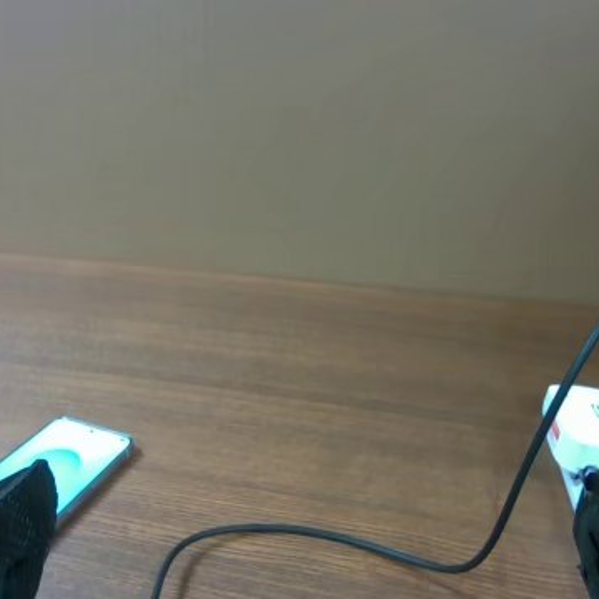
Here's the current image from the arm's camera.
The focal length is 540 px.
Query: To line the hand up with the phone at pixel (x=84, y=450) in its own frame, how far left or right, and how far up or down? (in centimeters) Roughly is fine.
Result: 16 centimetres left; 17 centimetres down
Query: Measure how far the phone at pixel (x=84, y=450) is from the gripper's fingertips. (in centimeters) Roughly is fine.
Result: 31 centimetres
